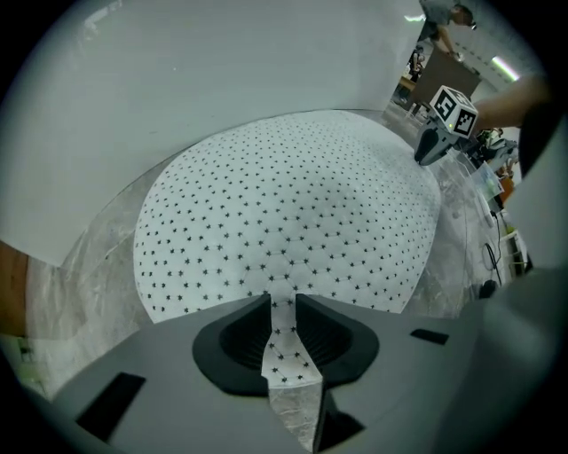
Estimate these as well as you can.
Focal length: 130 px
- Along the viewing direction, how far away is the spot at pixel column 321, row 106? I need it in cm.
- 29.2 centimeters
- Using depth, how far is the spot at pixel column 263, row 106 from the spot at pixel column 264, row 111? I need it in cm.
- 1.0 centimeters
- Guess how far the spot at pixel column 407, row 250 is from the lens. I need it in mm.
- 165 millimeters
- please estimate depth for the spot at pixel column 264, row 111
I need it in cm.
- 24.0 centimeters
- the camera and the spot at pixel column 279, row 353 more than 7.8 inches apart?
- no
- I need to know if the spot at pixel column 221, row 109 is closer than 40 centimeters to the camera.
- yes
